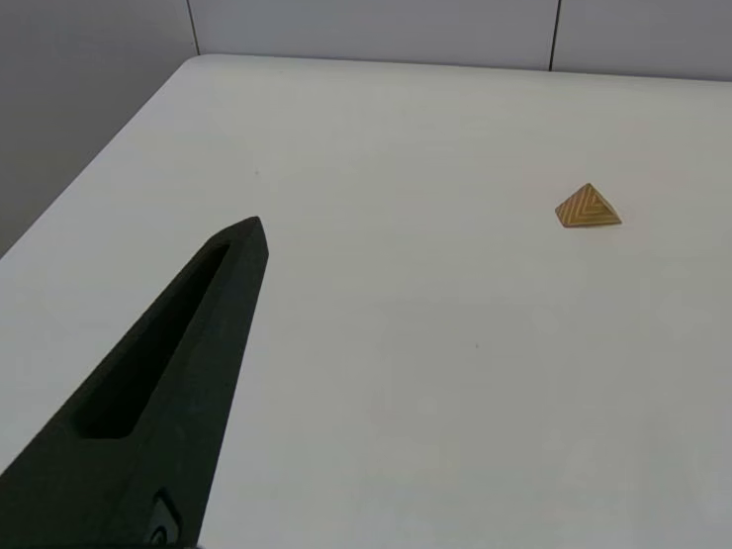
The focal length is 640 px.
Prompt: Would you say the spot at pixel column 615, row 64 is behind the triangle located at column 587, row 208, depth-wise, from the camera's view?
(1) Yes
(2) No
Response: 1

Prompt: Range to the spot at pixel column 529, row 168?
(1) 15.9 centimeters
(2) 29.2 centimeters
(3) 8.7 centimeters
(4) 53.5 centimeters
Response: 4

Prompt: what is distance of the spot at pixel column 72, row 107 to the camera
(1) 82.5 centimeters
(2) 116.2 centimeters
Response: 1

